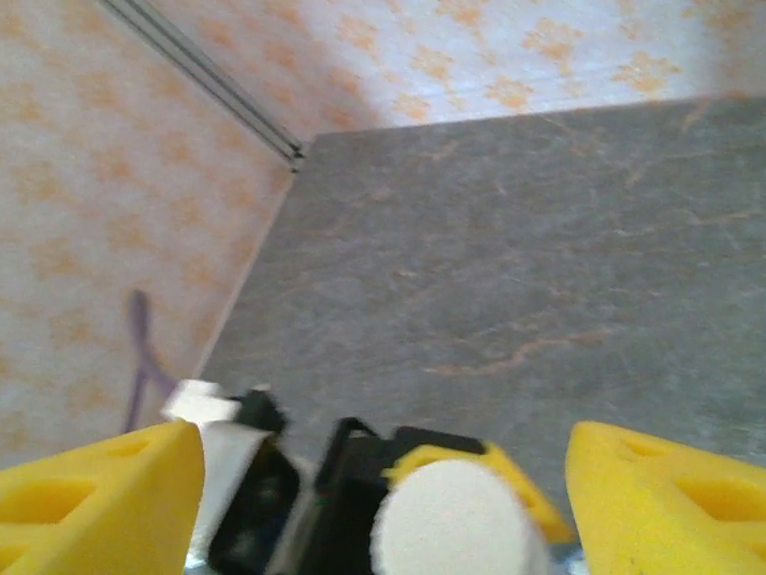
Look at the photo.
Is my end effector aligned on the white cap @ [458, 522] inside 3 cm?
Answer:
Nope.
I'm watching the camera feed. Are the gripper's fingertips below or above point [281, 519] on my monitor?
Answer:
Above.
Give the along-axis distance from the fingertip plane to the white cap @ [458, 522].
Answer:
2.1 cm.
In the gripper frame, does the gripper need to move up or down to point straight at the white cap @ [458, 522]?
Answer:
Down.
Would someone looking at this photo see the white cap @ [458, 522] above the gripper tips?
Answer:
Nope.
